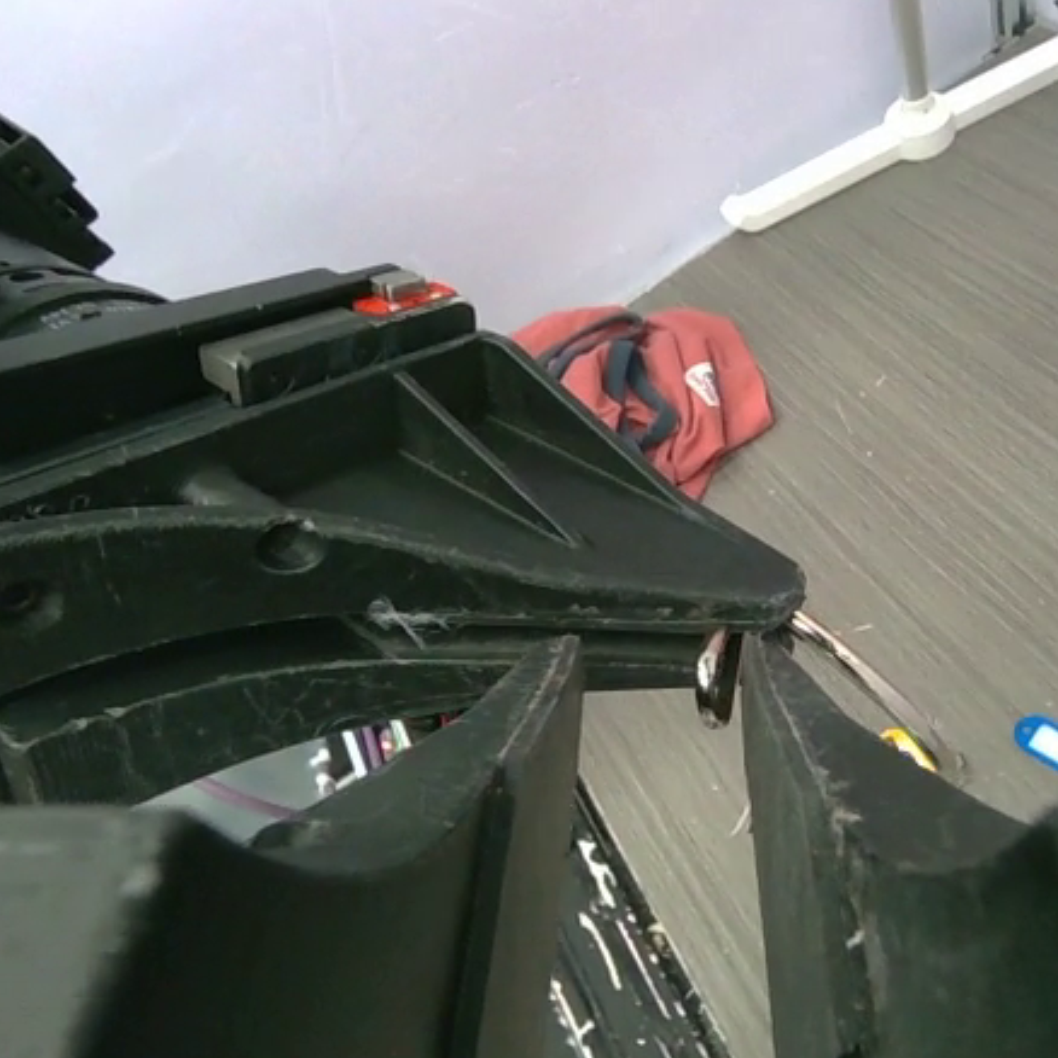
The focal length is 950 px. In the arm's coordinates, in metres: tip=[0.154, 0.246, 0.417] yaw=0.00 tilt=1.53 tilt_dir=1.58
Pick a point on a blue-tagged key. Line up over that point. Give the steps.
Blue-tagged key: pixel (1042, 737)
Where the gripper would land: (667, 670)
Error right in the picture ≈ 0.084 m
Error up in the picture ≈ 0.154 m (measured in the arm's xy plane; from this camera angle, the point appears below the landing spot)
Picture right, in the arm's axes = (cos(yaw), sin(yaw)) = (cos(0.00), sin(0.00)) = (1.000, 0.000)
Picture up, in the arm's axes = (-sin(yaw), cos(yaw)) = (0.000, 1.000)
Move = error right × picture right + error up × picture up = 0.084 × (1.000, 0.000) + 0.154 × (0.000, 1.000) = (0.084, 0.154) m
Target = tip + move = (0.154, 0.246) + (0.084, 0.154) = (0.238, 0.400) m
Distance to move = √(0.084² + 0.154²) = 0.175 m
Lined up already (within 0.02 m)? 0.175 ≥ 0.02, so no
